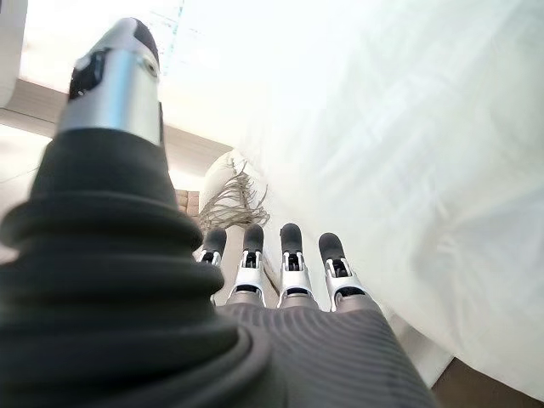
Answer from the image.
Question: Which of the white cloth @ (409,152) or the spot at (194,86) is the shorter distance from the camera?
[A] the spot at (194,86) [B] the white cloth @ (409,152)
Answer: [B] the white cloth @ (409,152)

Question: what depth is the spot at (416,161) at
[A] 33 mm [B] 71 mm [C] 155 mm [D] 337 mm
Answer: [D] 337 mm

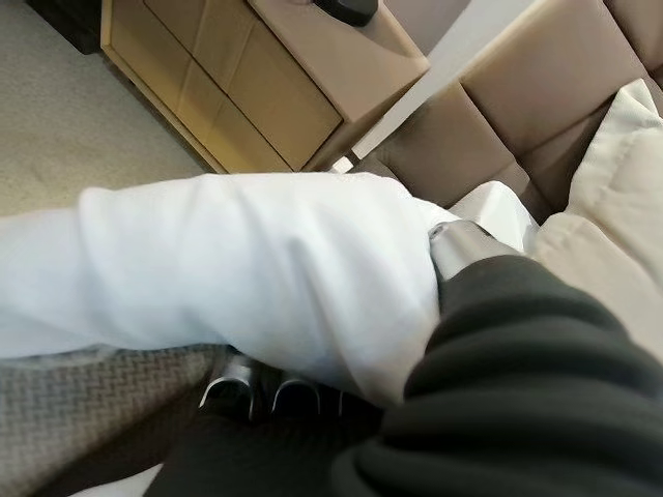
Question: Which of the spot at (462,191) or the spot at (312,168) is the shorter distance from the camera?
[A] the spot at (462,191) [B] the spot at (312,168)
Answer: [B] the spot at (312,168)

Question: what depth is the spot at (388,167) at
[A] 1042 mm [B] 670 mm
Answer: [B] 670 mm

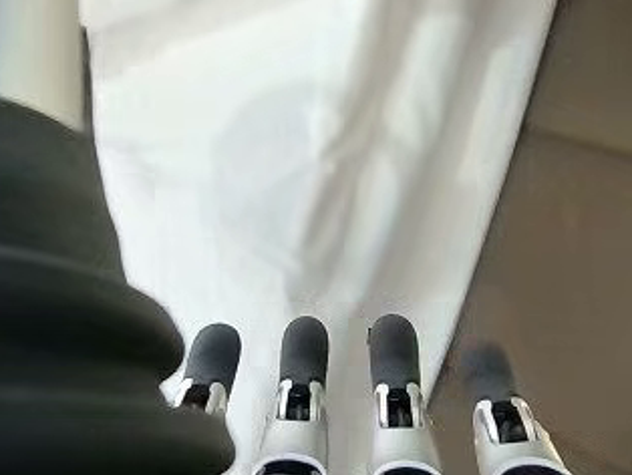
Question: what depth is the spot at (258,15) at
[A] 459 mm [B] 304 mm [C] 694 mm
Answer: [A] 459 mm

